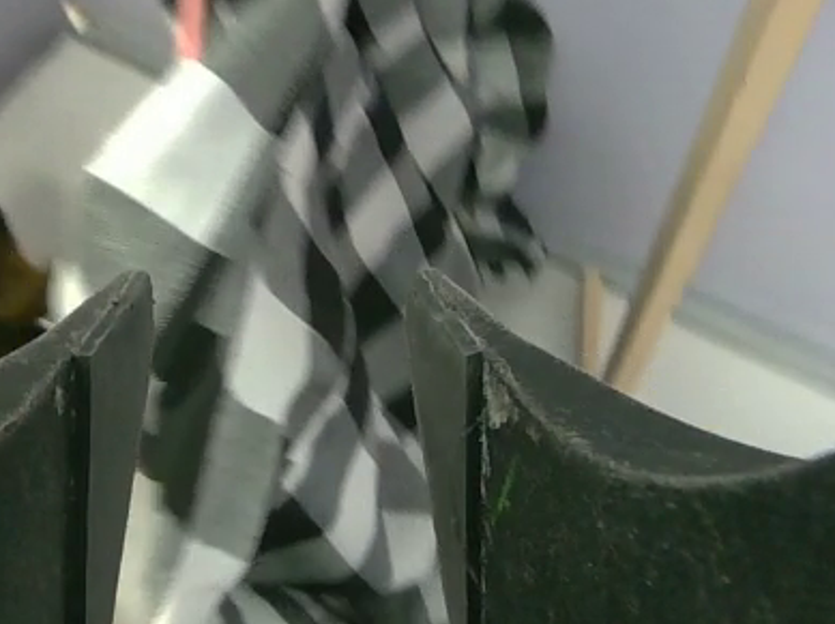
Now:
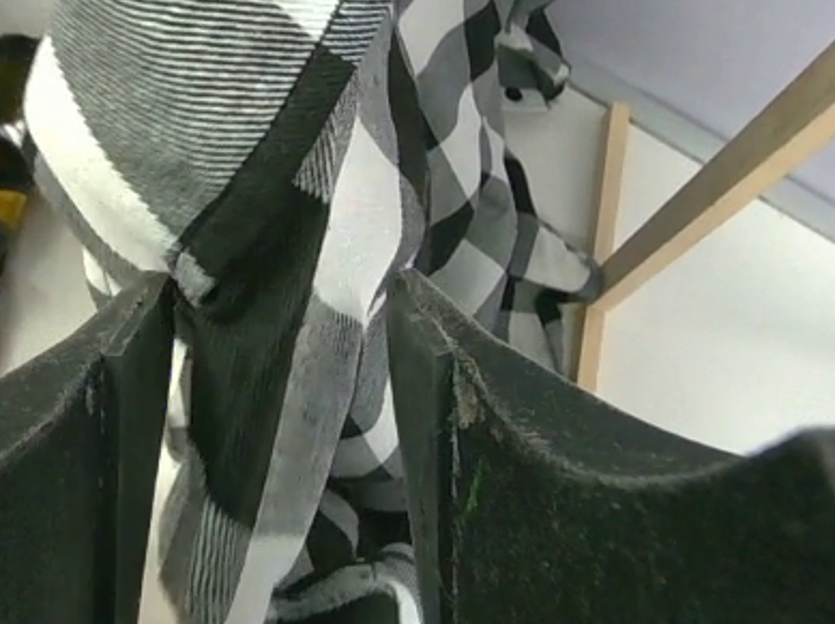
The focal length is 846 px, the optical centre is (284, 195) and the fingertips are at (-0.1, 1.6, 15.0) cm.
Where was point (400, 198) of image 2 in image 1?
[307, 343]
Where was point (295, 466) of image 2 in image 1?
[227, 507]
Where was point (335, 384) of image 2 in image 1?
[258, 460]
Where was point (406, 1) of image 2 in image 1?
[341, 208]
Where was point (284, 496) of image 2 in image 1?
[218, 523]
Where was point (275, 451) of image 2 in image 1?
[208, 492]
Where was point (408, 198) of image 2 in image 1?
[318, 342]
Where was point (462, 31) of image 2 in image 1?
[411, 224]
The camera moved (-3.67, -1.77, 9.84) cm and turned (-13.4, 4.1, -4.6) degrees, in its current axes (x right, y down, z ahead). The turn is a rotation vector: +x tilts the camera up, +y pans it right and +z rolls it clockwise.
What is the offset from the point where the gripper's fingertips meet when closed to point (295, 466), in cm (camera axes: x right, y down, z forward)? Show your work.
Match in image 1: (227, 507)
Lens distortion: small
Corrected for the turn = (227, 507) rotated by (13.4, -4.1, 4.6) degrees = (154, 291)
Shift in y = 291 - 466 = -175 px
Pixels from centre = 291 - 195 = 96 px
Depth = (focal length × move down - pixels from centre × move ahead) / shift = (846 × (-1.77) - 96 × 9.84) / (-175) = (-1497.42 - 944.64) / (-175) = -2442.06 / (-175) = 14.0 cm
Right of the camera = (x - centre x) × depth / focal length = (295 - 284) × 14.0 / 846 = 0.2 cm
Down from the camera = (y - centre y) × depth / focal length = (466 - 195) × 14.0 / 846 = 4.5 cm
Offset = (right, down, depth) - fingertips = (0.2, 4.5, 14.0) - (-0.1, 1.6, 15.0) = (0.3, 2.9, -1.0) cm
Between the fingers? maybe
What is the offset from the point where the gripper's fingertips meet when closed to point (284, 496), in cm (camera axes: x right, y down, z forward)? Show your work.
Match in image 1: (218, 523)
Lens distortion: small
Corrected for the turn = (218, 523) rotated by (13.4, -4.1, 4.6) degrees = (145, 304)
Shift in y = 304 - 496 = -192 px
Pixels from centre = 304 - 195 = 109 px
Depth = (focal length × move down - pixels from centre × move ahead) / shift = (846 × (-1.77) - 109 × 9.84) / (-192) = (-1497.42 - 1072.56) / (-192) = -2569.98 / (-192) = 13.4 cm
Right of the camera = (x - centre x) × depth / focal length = (284 - 284) × 13.4 / 846 = 0.0 cm
Down from the camera = (y - centre y) × depth / focal length = (496 - 195) × 13.4 / 846 = 4.8 cm
Offset = (right, down, depth) - fingertips = (0.0, 4.8, 13.4) - (-0.1, 1.6, 15.0) = (0.1, 3.2, -1.6) cm
Between the fingers? maybe
